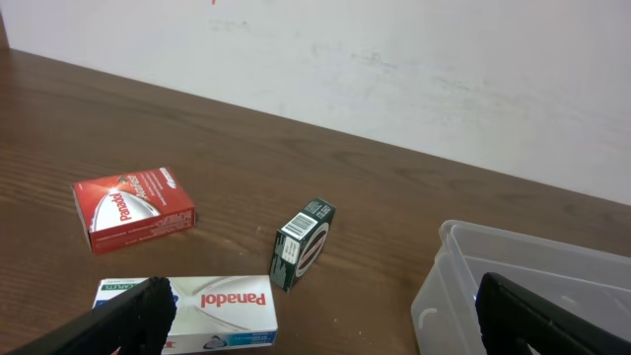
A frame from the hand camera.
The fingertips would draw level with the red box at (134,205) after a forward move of 18cm.
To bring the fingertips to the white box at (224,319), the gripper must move 7cm left, 12cm down and 9cm forward.
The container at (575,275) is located 30cm from the end effector's fingertips.
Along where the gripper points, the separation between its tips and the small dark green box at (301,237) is 14cm.
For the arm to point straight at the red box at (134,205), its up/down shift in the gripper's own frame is 8cm down.
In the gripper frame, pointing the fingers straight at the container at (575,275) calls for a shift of 23cm right and 13cm down.
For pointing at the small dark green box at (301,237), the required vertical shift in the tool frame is down.
